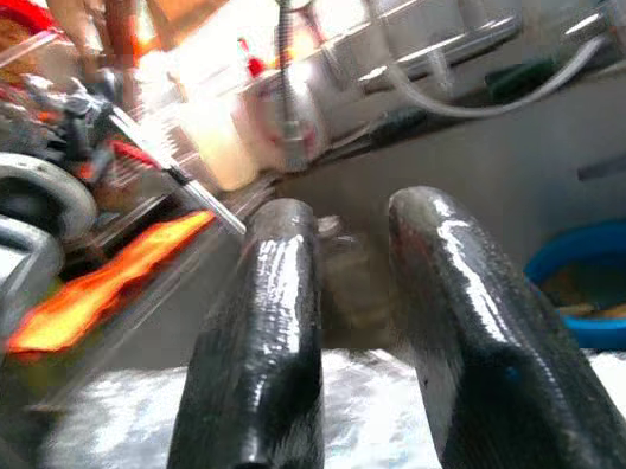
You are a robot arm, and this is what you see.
Depth of the point at x=429, y=147 from the viewer, in cm? Roughly is fine.

55

how far away is the point at x=27, y=303 from the camera in this shot
I need it in cm. Roughly is fine.

26

Which is the more distant of the point at x=192, y=13 and the point at x=26, y=140?

point at x=192, y=13

What's the z-distance of the point at x=260, y=66 from the camera, in cm? Roughly is fine.

63

What's the camera's distance to the point at x=611, y=147, in cm? Roughly is fine.

47

Camera distance of the point at x=40, y=282, in cm? Roughly is fine.

26

How far apart are the point at x=429, y=147 and the point at x=26, y=140 in real space, point to point, in cm? Roughly is fine.

41

